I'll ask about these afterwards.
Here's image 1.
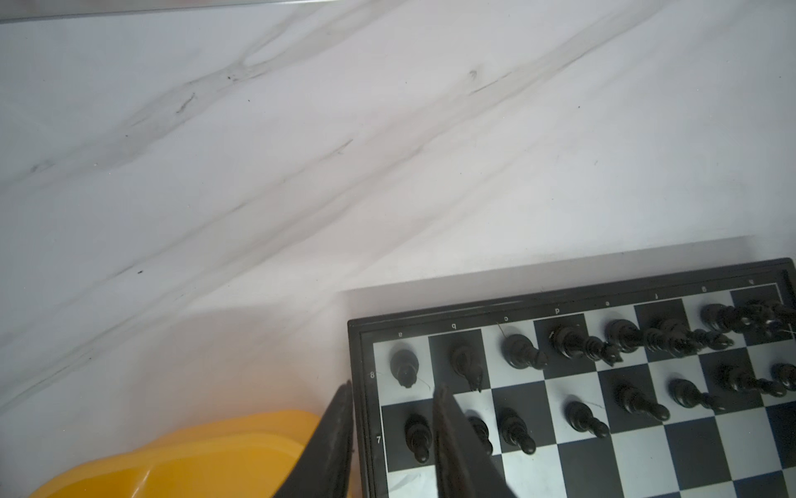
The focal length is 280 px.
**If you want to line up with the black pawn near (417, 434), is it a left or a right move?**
Hmm, right.

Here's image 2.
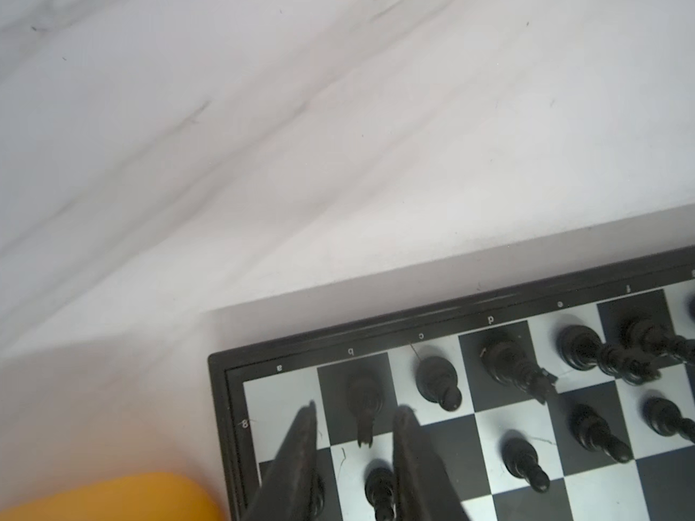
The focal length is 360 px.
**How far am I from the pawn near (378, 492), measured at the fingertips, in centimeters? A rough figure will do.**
About 9 centimeters.

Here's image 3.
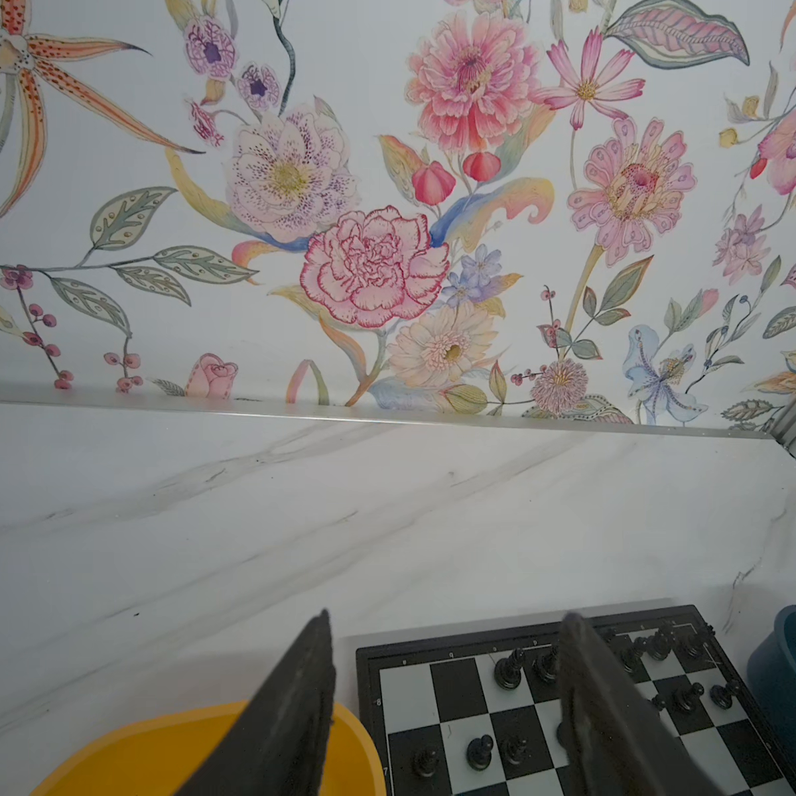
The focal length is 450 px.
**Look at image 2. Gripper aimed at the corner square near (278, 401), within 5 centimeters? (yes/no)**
no

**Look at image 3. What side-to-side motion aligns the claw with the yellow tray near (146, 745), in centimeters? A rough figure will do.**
That's 15 centimeters left.

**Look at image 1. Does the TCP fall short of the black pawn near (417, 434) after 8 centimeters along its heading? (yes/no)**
no

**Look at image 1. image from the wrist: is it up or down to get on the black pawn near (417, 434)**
Needs to go down.

